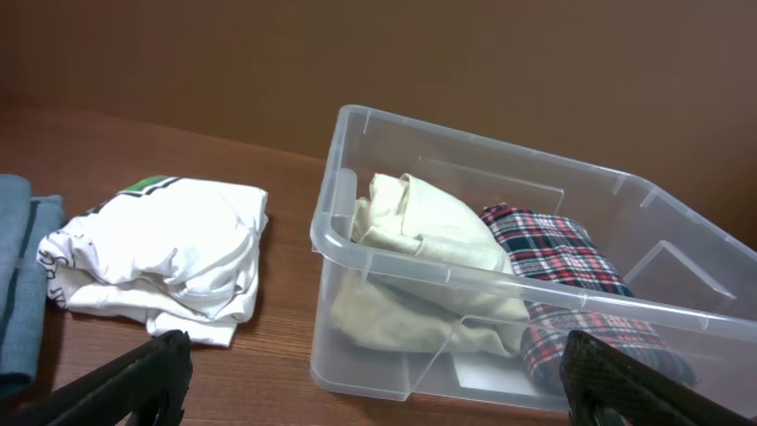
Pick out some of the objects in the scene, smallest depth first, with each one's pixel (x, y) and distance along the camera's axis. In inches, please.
white folded cloth: [163, 253], 10.9 in
cream folded cloth: [408, 214], 14.6 in
clear plastic bin: [692, 281], 14.9 in
plaid folded cloth: [560, 250], 15.4 in

